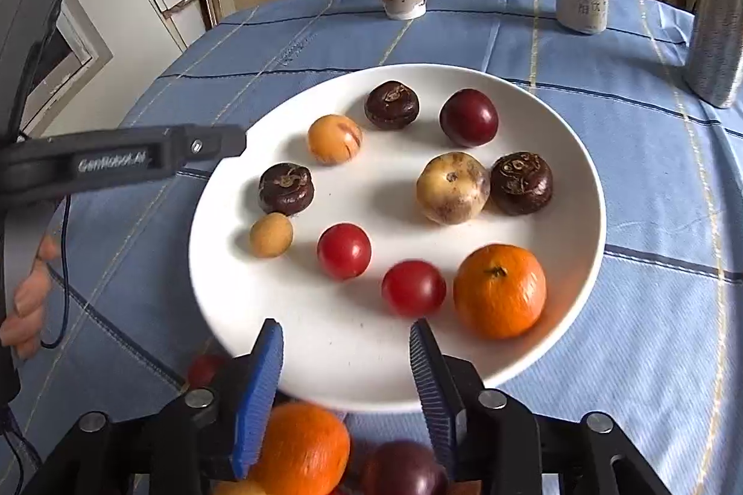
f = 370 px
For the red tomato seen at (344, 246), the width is 2.9 cm.
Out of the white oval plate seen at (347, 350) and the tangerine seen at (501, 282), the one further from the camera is the white oval plate.
